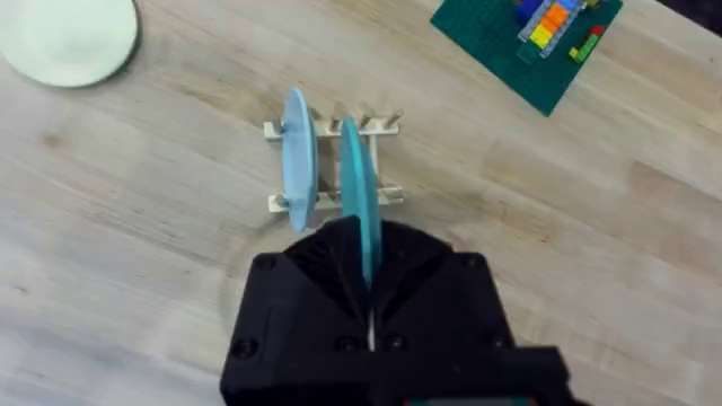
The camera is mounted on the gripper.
[INFO] farther of the spot at (x=470, y=123) and the pale-blue plate near (x=296, y=158): The spot at (x=470, y=123)
[INFO] closer to camera (the spot at (x=17, y=307) vs the spot at (x=634, y=73)): The spot at (x=17, y=307)
[INFO] camera range to the spot at (x=218, y=209): 15.0 inches
[INFO] the spot at (x=2, y=208) distance to camera: 13.9 inches
[INFO] depth at the spot at (x=102, y=165): 14.4 inches
[INFO] straight-line distance the spot at (x=218, y=209) to the spot at (x=17, y=307): 7.3 inches
